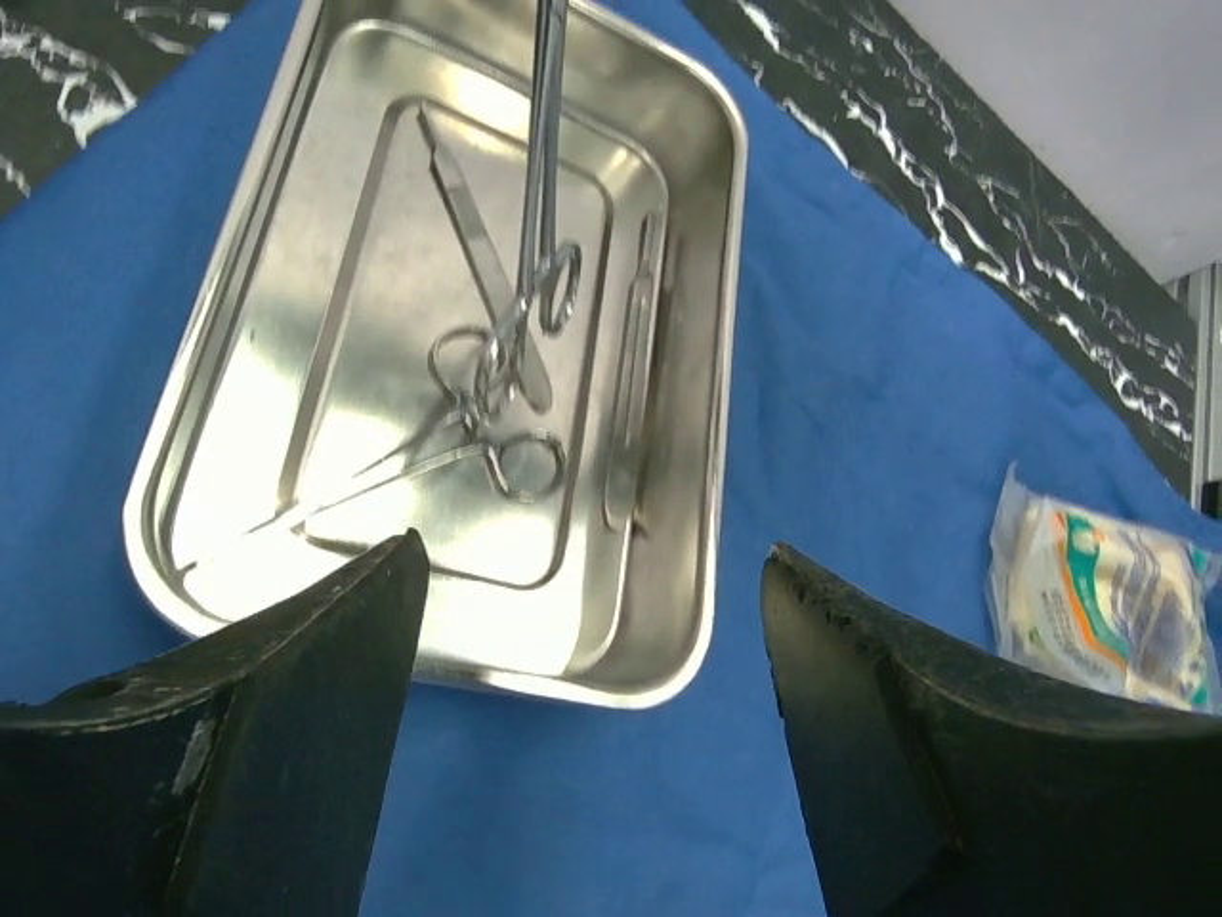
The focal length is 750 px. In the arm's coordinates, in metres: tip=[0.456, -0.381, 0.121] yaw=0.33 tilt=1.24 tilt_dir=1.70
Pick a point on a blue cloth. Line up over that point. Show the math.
Blue cloth: pixel (892, 386)
Spot straight below the gripper: (434, 610)
Gap right in the image ≈ 0.210 m
Gap up in the image ≈ 0.117 m
Image right, in the arm's axes = (cos(yaw), sin(yaw)) = (cos(0.33), sin(0.33)) = (0.946, 0.324)
Image up, in the arm's axes = (-sin(yaw), cos(yaw)) = (-0.324, 0.946)
Move = gap right × image right + gap up × image up = 0.210 × (0.946, 0.324) + 0.117 × (-0.324, 0.946) = (0.161, 0.179) m
Target = tip + move = (0.456, -0.381) + (0.161, 0.179) = (0.617, -0.202) m
Distance to move = √(0.161² + 0.179²) = 0.241 m
Lined up already (within 0.02 m)? 0.241 ≥ 0.02, so no
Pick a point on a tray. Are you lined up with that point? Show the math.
Tray: pixel (575, 593)
Spot straight below the gripper: (434, 610)
Gap right in the image ≈ 0.048 m
Gap up in the image ≈ 0.009 m
Image right, in the arm's axes = (cos(yaw), sin(yaw)) = (cos(0.33), sin(0.33)) = (0.946, 0.324)
Image up, in the arm's axes = (-sin(yaw), cos(yaw)) = (-0.324, 0.946)
Move = gap right × image right + gap up × image up = 0.048 × (0.946, 0.324) + 0.009 × (-0.324, 0.946) = (0.042, 0.024) m
Target = tip + move = (0.456, -0.381) + (0.042, 0.024) = (0.498, -0.357) m
Distance to move = √(0.042² + 0.024²) = 0.048 m
Lined up (within 0.02 m)? 0.048 ≥ 0.02, so no
